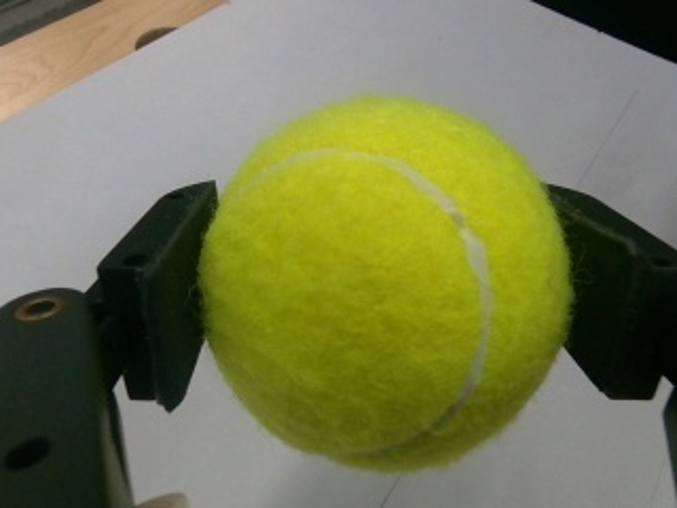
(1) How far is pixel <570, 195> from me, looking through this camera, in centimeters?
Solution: Estimated at 10.2 centimeters.
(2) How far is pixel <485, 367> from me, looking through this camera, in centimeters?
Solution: Estimated at 7.3 centimeters.
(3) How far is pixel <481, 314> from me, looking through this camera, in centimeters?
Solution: Estimated at 7.1 centimeters.
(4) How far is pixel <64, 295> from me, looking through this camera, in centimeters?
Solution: Estimated at 7.6 centimeters.
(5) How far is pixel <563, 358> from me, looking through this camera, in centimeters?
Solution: Estimated at 22.7 centimeters.
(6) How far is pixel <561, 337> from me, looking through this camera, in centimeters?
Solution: Estimated at 8.2 centimeters.
